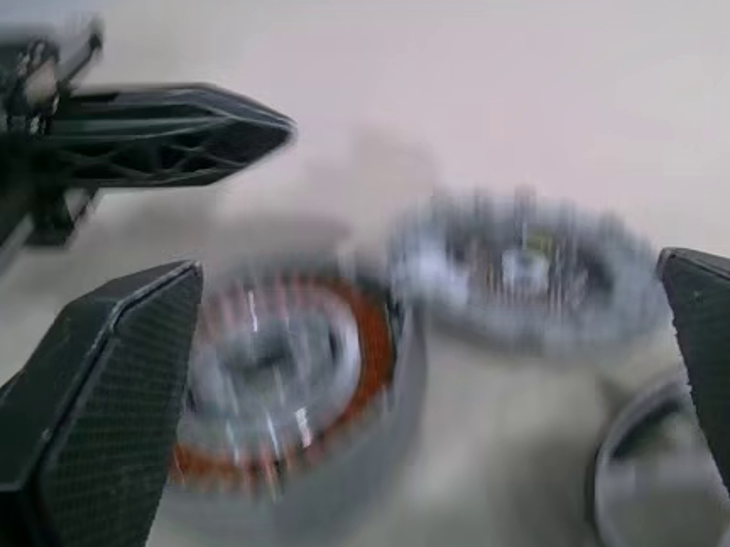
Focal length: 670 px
From the camera, how far is point (311, 279) (cm)? Digits only.
Answer: 21.5
Is point (426, 173) further away from the camera than point (470, 299)? (Y/N)
Answer: Y.
Which is the closer of the two, point (700, 272) or point (139, 166)?
Answer: point (700, 272)
what depth is point (473, 355) at
Give it in cm. Digits only.
Answer: 20.8
Depth reading at point (313, 382) (cm)? Digits only.
Answer: 18.3
I need the actual distance from point (470, 299) to point (311, 279), not the on-screen one. Give it in cm. Digits only.
Answer: 5.1
